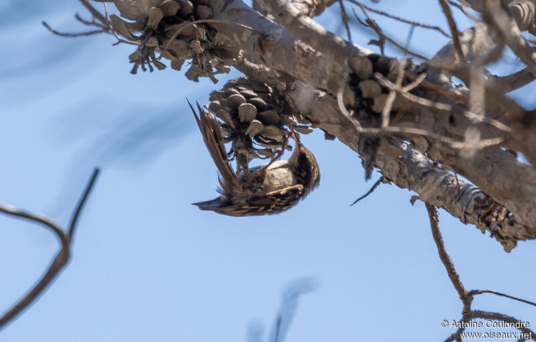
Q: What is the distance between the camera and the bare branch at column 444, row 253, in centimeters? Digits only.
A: 43.6
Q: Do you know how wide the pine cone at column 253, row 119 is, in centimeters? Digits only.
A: 4.6
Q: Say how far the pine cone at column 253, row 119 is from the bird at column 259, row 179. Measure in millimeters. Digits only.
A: 115
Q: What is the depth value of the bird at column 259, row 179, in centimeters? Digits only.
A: 53.8
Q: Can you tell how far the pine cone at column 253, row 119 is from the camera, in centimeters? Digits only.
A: 42.7
